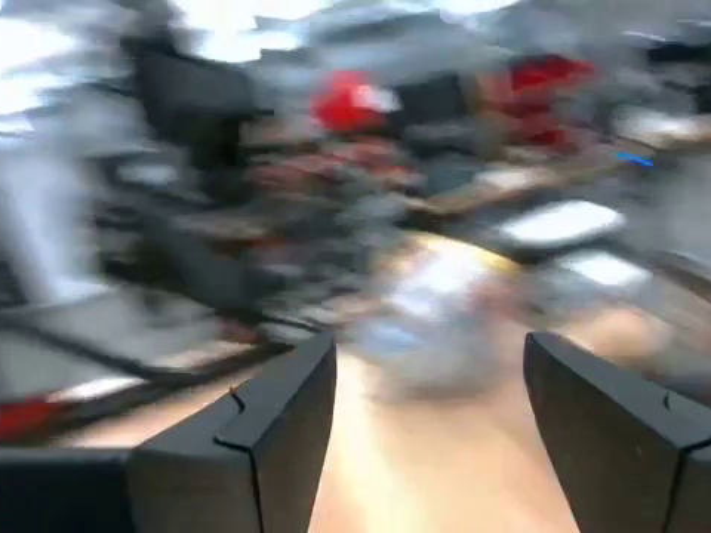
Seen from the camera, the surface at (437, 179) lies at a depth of 2.48 m.
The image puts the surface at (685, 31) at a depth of 3.45 m.
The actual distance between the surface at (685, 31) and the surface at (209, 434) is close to 4.57 m.
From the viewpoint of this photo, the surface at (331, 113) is 2.73 m away.
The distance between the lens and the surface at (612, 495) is 0.07 m.
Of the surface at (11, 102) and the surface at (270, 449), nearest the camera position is the surface at (270, 449).
